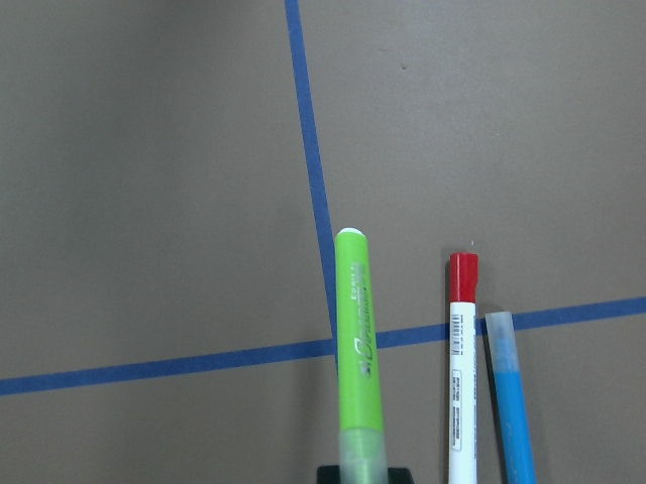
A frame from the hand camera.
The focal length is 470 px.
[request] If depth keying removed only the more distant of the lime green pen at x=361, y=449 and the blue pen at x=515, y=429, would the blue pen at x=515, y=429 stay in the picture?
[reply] no
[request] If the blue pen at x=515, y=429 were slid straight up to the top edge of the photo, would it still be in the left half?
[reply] no
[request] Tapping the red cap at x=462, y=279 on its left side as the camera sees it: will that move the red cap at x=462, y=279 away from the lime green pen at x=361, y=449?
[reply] yes
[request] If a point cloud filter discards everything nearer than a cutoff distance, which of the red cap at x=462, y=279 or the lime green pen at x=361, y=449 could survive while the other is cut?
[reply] the red cap
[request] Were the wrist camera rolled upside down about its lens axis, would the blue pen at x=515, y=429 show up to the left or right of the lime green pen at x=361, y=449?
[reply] left
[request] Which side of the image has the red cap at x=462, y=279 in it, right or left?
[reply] right
